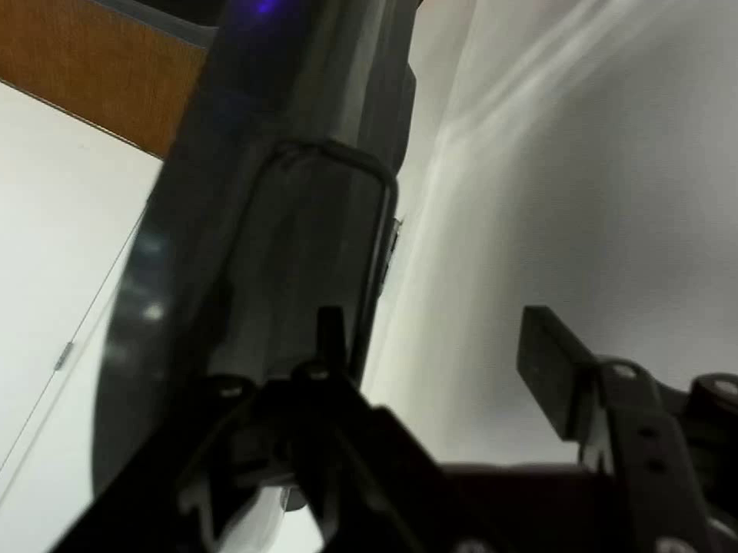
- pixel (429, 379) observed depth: 65.2 cm
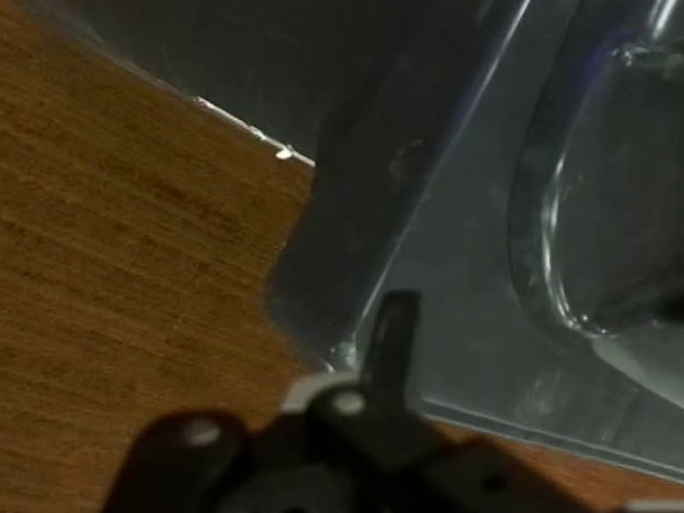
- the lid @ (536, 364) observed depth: 30.6 cm
